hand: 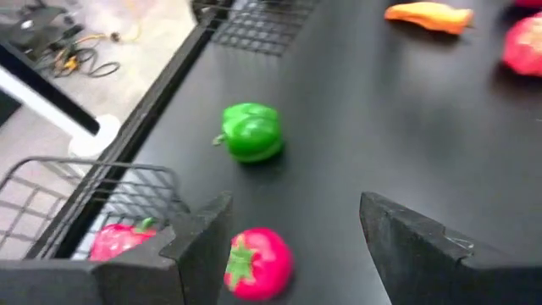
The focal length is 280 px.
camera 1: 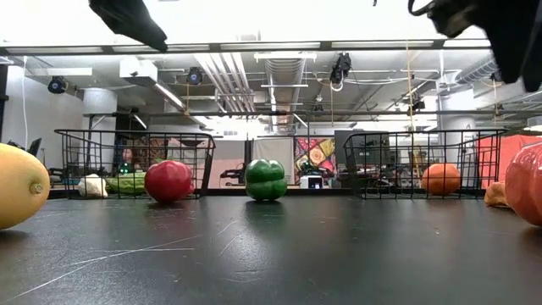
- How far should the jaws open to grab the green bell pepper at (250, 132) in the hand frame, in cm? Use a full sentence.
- Side to side, the width of the green bell pepper at (250, 132) in the hand frame is about 7 cm.
